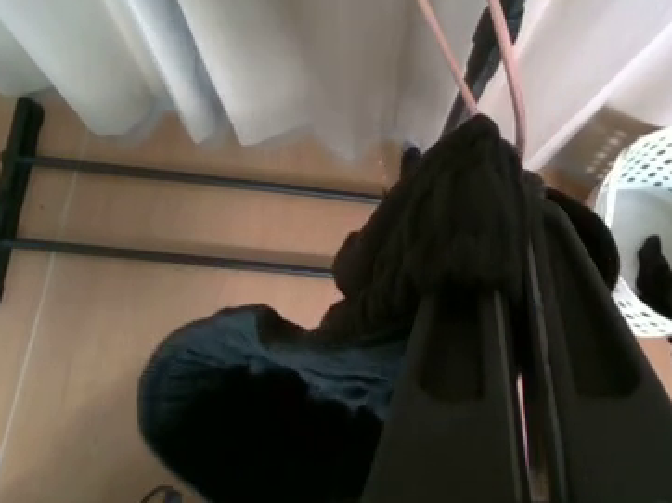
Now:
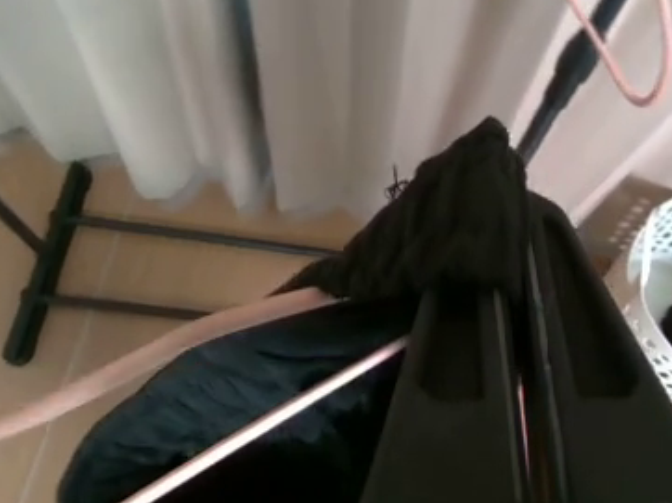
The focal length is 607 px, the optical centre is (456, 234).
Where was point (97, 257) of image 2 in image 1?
[56, 197]
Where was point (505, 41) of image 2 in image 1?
out of view
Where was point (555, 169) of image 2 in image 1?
[526, 101]
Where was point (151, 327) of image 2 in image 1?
[118, 268]
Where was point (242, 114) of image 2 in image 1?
[178, 54]
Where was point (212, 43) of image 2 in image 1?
out of view
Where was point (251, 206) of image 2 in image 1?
[211, 142]
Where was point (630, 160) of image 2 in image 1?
[604, 92]
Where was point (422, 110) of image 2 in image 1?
[371, 47]
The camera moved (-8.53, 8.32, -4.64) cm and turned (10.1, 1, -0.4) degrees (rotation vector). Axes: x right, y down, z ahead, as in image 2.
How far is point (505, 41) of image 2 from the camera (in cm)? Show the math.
In image 1: out of view, so can't triangulate
Depth by eye ≈ 83.2 cm
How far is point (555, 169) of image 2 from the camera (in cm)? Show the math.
In image 1: (526, 101)
Lens distortion: small
Without the rotation = (526, 101) rotated by (-10.1, -1, 0.4) degrees = (514, 211)
Shift in y = 211 - 169 = 42 px
Pixels from centre = 211 - 234 = -23 px
Depth = (focal length * move down - pixels from centre * move ahead) / shift = (607 * 8.32 - (-23) * (-4.64)) / 42 = (5050.24 - 106.72) / 42 = 4943.52 / 42 = 117.7 cm
